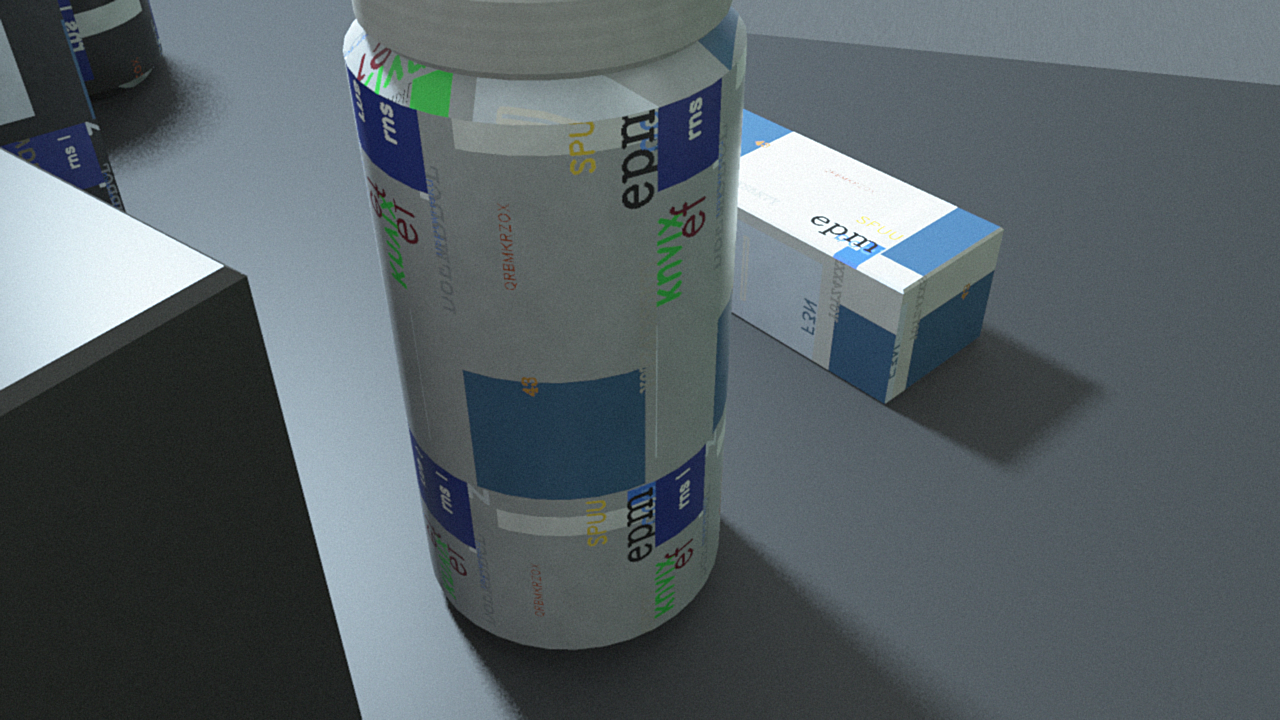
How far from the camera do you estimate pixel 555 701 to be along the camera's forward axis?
9.97 inches

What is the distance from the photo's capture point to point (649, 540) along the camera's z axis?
0.794 feet

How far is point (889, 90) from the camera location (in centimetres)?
48.5

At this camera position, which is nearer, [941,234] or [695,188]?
[695,188]

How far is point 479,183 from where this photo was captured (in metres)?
0.185

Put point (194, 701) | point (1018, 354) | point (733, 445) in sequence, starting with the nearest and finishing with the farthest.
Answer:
point (194, 701) → point (733, 445) → point (1018, 354)

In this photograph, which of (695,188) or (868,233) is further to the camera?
(868,233)

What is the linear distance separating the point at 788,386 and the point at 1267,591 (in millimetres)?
131

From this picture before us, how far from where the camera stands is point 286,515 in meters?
0.195

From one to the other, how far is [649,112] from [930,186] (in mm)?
266

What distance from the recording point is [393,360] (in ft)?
1.136

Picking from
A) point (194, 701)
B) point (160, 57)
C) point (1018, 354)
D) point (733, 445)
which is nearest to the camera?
point (194, 701)

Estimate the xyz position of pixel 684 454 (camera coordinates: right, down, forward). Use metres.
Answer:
(0.009, 0.019, 0.234)

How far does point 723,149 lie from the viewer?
0.200 metres

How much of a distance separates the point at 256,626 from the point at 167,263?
0.068 m

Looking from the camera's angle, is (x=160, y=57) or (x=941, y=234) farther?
(x=160, y=57)

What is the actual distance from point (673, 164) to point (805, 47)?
353mm

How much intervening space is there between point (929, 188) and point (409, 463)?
0.722 ft

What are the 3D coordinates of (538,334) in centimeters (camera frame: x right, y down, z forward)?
(-1.8, -0.4, 20.2)

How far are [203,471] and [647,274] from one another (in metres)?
0.078

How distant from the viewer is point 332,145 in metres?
0.450

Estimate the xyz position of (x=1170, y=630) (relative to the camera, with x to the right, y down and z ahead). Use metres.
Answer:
(0.122, 0.062, 0.268)

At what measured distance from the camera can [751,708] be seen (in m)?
0.252
